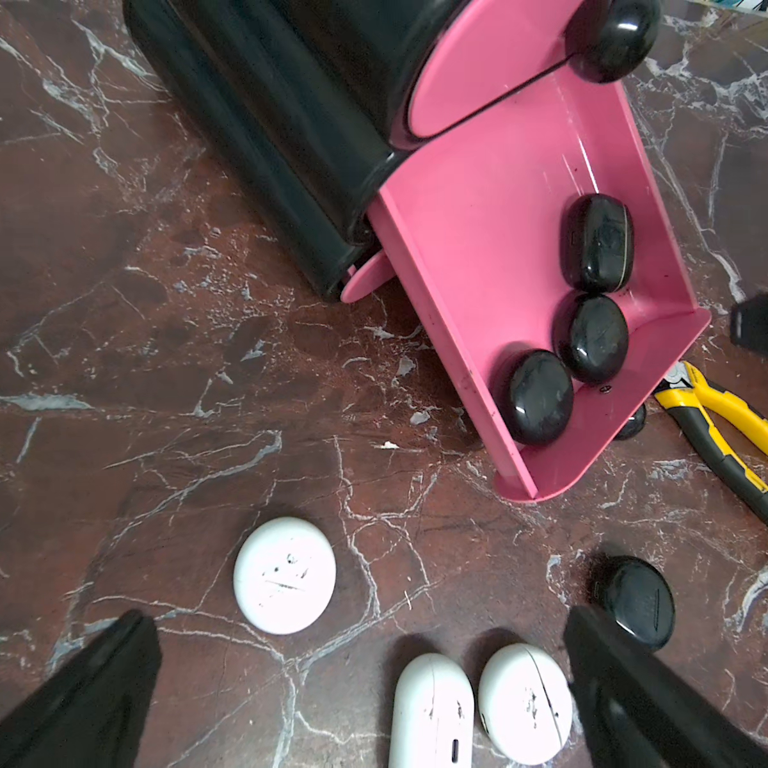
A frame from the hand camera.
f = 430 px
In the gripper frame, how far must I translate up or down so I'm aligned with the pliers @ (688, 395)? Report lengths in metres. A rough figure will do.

0.06 m down.

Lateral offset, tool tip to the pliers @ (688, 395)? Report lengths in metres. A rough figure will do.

0.23 m right.

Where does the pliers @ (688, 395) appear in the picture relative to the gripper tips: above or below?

Above.

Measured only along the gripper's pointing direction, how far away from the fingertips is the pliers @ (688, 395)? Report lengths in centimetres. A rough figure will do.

20 cm.

